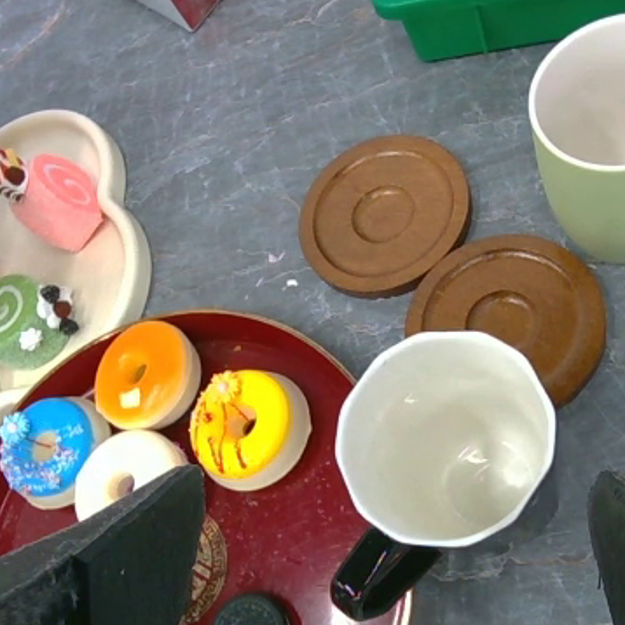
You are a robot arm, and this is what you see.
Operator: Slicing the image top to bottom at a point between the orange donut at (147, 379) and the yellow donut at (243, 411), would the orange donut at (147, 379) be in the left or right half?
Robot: left
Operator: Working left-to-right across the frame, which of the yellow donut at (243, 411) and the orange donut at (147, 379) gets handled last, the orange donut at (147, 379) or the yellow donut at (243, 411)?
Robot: the yellow donut
